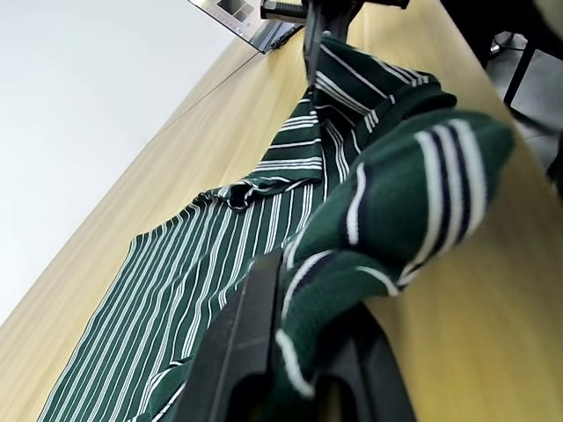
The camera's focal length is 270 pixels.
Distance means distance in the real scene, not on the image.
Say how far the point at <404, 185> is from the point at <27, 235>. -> 87.3 centimeters
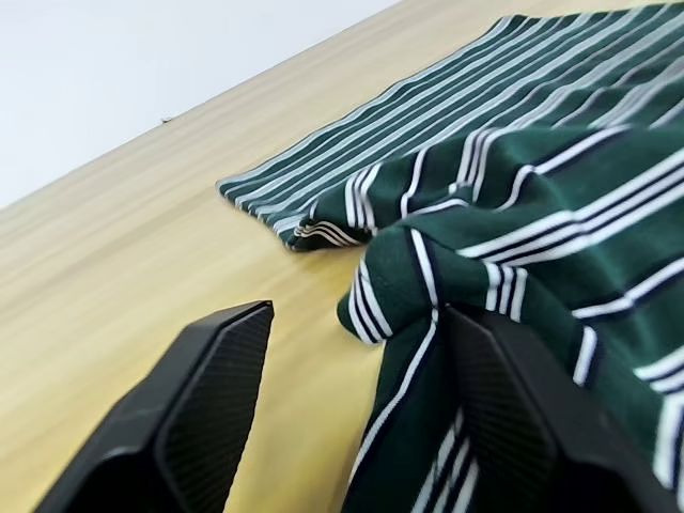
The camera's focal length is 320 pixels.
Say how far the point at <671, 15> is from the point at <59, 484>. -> 39.1 centimeters
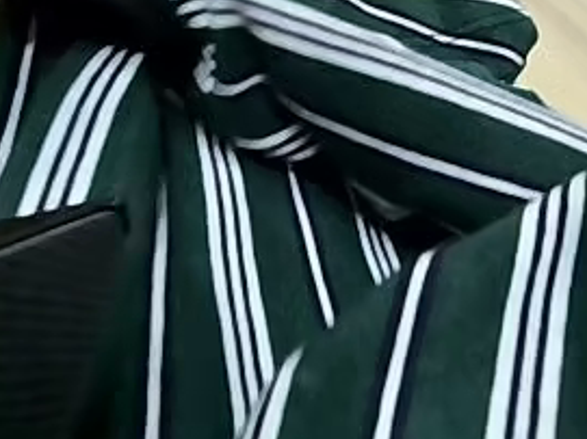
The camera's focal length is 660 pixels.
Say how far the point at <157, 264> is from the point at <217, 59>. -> 5.0 centimeters
